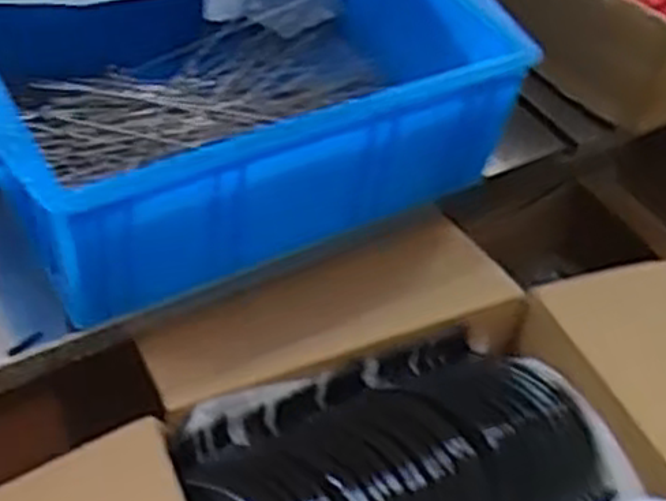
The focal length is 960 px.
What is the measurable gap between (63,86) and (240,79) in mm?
158

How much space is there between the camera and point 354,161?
753 millimetres

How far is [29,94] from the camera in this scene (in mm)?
817

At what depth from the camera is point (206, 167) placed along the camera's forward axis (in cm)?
65.9

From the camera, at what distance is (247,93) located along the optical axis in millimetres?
850

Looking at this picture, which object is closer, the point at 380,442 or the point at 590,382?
the point at 380,442

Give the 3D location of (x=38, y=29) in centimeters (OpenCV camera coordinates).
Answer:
(-24.0, -18.1, 76.1)

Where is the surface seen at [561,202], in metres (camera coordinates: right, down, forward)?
(0.321, -0.068, 1.382)

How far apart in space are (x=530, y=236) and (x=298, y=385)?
2.279ft

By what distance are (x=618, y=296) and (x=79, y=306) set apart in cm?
47.2

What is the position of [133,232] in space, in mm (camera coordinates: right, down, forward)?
(-140, -12, 658)

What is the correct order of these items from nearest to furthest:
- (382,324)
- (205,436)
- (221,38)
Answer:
(205,436), (382,324), (221,38)

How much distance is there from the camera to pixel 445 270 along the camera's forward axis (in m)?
0.844

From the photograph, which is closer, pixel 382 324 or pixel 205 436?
pixel 205 436

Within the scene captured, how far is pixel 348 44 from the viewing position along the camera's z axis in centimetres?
92.3

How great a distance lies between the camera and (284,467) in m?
0.724

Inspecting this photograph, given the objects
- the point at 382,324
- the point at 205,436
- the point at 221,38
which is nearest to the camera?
the point at 205,436

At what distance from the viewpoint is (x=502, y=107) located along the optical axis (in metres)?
0.802

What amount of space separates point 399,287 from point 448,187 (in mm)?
100

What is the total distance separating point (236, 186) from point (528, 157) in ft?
1.149

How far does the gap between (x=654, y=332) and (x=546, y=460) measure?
218mm

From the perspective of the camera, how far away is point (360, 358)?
0.769 meters

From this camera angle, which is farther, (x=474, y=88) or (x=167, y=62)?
(x=167, y=62)
